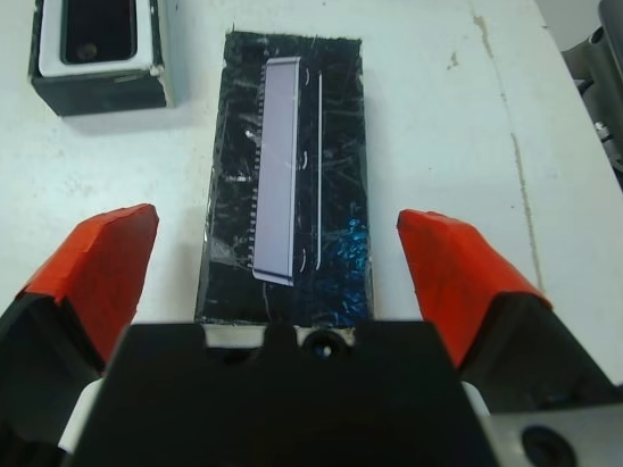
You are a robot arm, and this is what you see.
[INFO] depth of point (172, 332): 6 centimeters.
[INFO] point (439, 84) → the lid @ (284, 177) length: 10 centimeters.
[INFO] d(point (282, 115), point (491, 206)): 10 centimeters.
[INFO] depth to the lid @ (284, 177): 11 centimeters.
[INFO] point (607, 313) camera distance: 14 centimeters.
